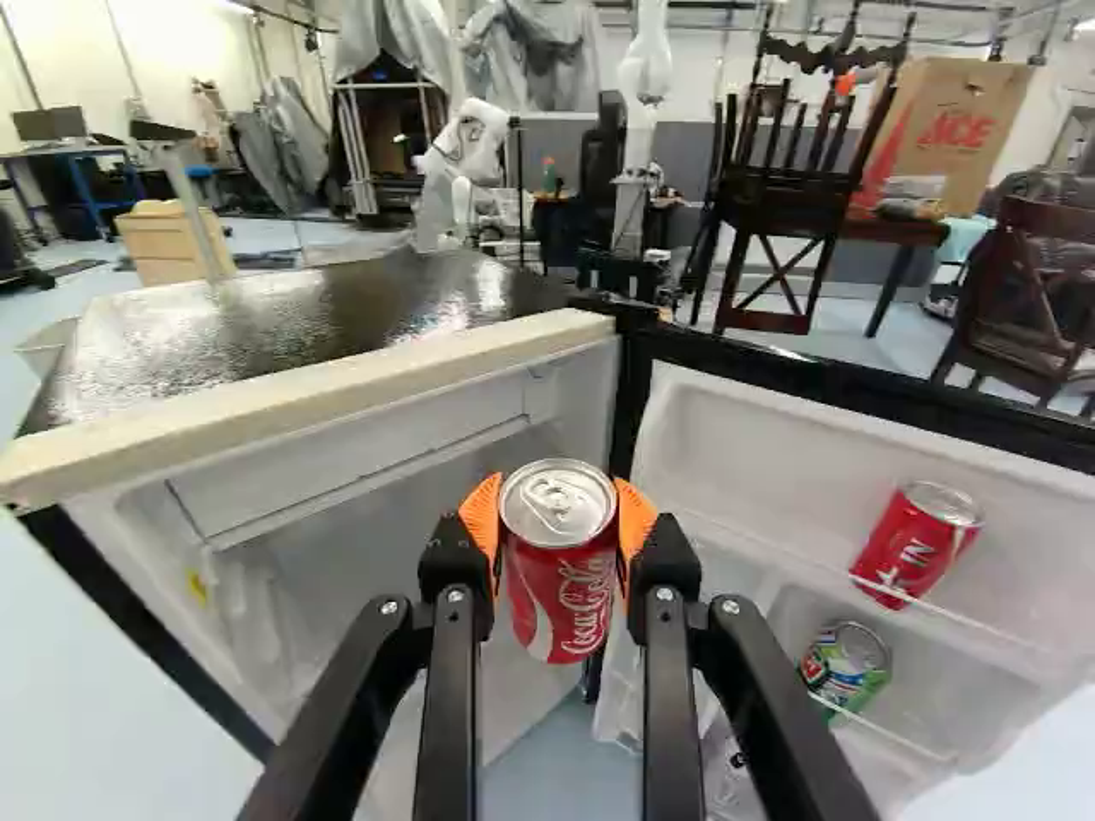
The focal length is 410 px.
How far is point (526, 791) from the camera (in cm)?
72.5
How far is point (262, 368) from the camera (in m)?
0.309
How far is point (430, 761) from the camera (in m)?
0.084
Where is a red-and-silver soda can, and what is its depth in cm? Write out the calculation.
Position in the image: (929, 522)
Edges: (893, 587), (950, 488)
Apparent size = √((950 - 893)² + (587 - 488)²) = 114 px
True size ≈ 9.0 cm
Depth = focal length · true size / apparent size = 410 · 9.0 / 114 = 32.4 cm
